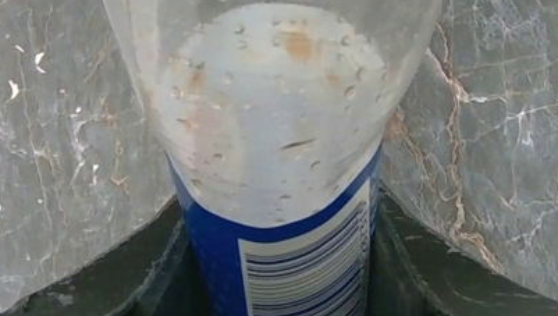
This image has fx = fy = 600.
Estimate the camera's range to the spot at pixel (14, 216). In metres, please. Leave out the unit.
0.326
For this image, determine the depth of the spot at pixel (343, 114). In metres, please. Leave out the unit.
0.082
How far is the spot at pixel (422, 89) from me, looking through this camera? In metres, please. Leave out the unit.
0.216
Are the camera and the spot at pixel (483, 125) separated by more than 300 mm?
nope
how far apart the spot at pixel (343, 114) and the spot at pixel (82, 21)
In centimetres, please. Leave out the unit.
25.4
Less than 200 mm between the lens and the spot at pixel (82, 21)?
nope
